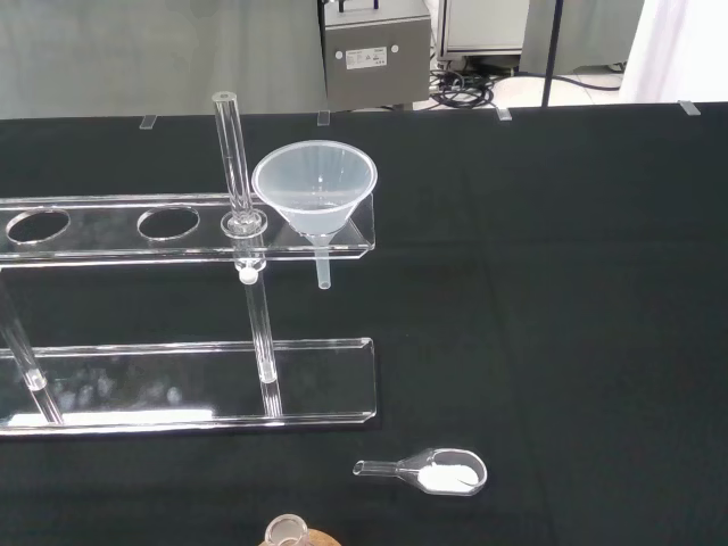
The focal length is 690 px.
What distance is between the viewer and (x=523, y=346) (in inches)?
26.89

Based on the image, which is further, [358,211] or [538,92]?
[538,92]

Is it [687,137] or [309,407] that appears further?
[687,137]

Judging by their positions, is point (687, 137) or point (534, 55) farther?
point (534, 55)

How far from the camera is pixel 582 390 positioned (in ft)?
2.101

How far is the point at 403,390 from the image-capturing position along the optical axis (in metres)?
0.639

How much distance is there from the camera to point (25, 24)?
145.7 centimetres

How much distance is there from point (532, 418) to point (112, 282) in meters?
0.460

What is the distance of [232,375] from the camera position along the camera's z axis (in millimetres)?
653

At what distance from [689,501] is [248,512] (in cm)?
34.9

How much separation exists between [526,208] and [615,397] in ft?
0.982

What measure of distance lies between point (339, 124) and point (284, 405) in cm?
52.5

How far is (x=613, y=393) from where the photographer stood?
63.8 cm

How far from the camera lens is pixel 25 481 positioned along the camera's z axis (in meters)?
0.569

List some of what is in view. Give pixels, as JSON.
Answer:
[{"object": "clear funnel", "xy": [316, 190]}, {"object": "transparent funnel stand", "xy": [172, 388]}]

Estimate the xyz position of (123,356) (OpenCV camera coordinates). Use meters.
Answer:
(-0.234, 0.079, 0.672)

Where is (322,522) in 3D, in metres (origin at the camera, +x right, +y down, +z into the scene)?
(-0.035, 0.193, 0.540)

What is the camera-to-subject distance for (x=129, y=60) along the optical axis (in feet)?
5.057
